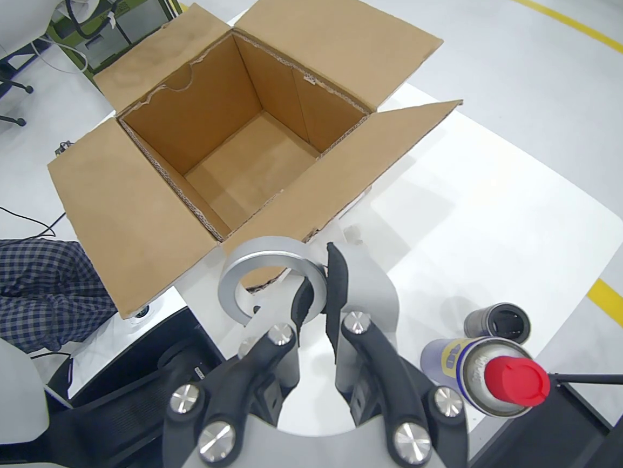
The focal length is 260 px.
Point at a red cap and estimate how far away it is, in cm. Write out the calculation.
Location: (490, 376)
Edges: (511, 403), (523, 357)
Size in pixels = √((523 − 511)² + (403 − 357)²) = 48 px
True size ≈ 3.2 cm
Distance from the camera = focal length × true size ÷ size in pixels = 260 × 3.2 ÷ 48 = 17.3 cm
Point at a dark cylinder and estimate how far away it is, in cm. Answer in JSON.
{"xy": [499, 321], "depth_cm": 30.7}
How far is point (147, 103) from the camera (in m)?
0.380
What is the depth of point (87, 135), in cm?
35.0
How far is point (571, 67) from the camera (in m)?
1.294
